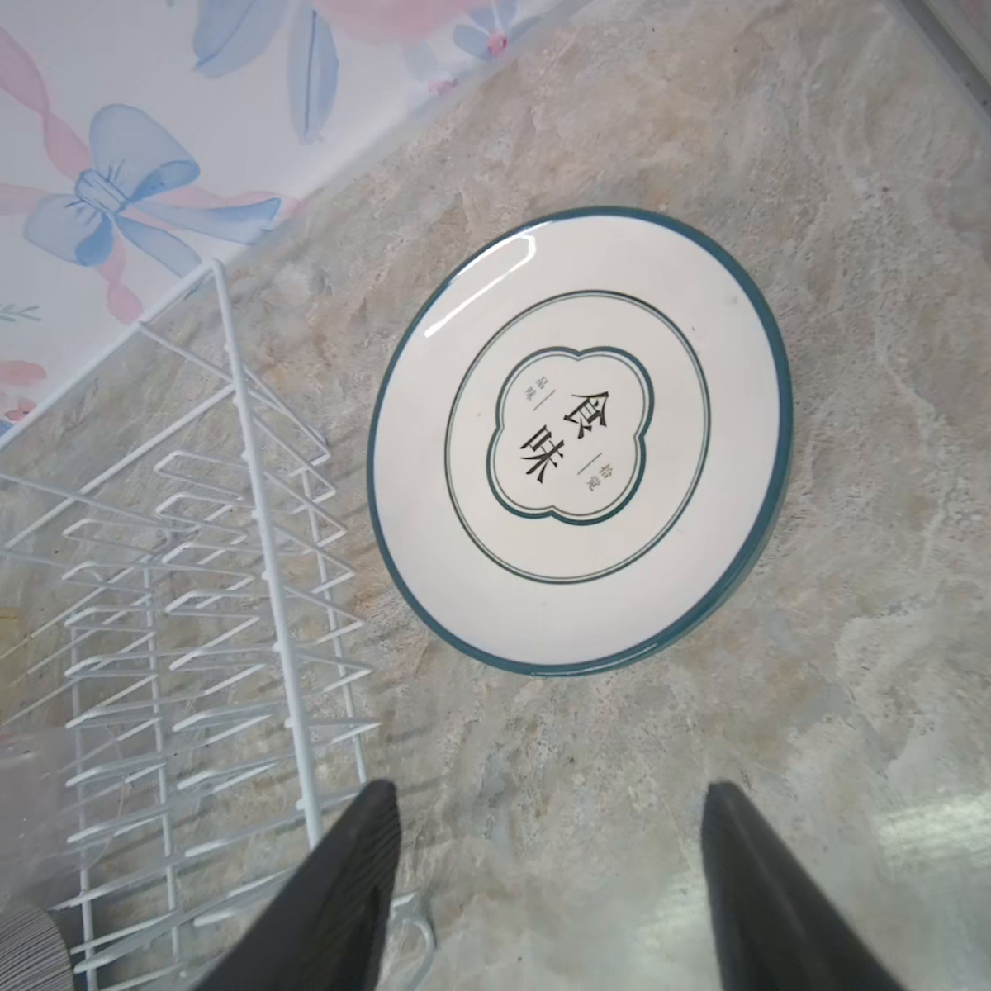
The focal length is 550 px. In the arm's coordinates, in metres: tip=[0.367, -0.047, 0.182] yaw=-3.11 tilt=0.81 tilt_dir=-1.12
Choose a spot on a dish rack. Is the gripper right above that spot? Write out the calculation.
Dish rack: at (164, 559)
Spot straight below the gripper: (695, 711)
Gap right in the picture ≈ -0.361 m
Gap up in the picture ≈ 0.085 m
Picture right, in the arm's axes = (cos(yaw), sin(yaw)) = (cos(-3.11), sin(-3.11)) = (-1.000, -0.032)
Picture up, in the arm's axes = (-sin(yaw), cos(yaw)) = (0.032, -1.000)
Move = gap right · picture right + gap up · picture up = -0.361 · (-1.000, -0.032) + 0.085 · (0.032, -1.000) = (0.364, -0.073) m
Goal = tip + move = (0.367, -0.047) + (0.364, -0.073) = (0.731, -0.120) m
Length of the move = √(0.364² + (-0.073)²) = 0.371 m
Lined up (within 0.02 m)? 0.371 ≥ 0.02, so no
